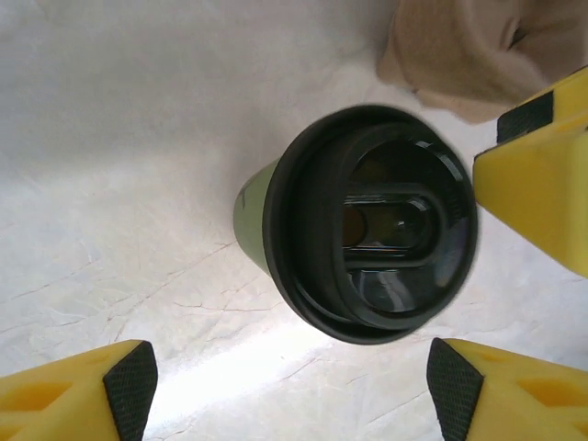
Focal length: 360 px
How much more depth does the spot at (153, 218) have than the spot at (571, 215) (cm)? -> 12.3 centimetres
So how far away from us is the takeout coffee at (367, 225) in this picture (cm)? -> 12.0 centimetres
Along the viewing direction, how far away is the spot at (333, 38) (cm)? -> 24.6 centimetres
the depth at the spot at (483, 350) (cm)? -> 8.0 centimetres
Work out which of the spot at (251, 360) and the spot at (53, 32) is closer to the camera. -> the spot at (53, 32)
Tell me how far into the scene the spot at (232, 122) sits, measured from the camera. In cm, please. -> 22.1 centimetres
